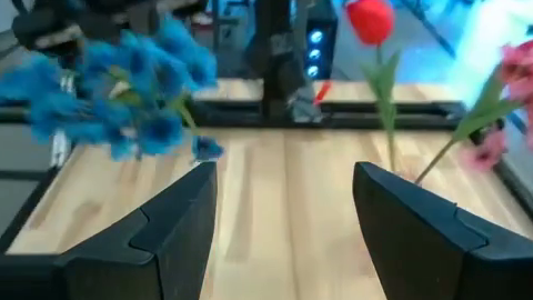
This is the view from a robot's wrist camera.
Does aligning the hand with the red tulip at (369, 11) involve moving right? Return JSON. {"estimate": true}
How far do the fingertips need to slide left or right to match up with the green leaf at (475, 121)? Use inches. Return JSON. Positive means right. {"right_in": 7.6}
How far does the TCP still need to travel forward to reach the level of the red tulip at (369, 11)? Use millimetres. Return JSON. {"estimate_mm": 218}
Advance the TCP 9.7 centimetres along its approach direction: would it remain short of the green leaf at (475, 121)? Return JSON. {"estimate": true}
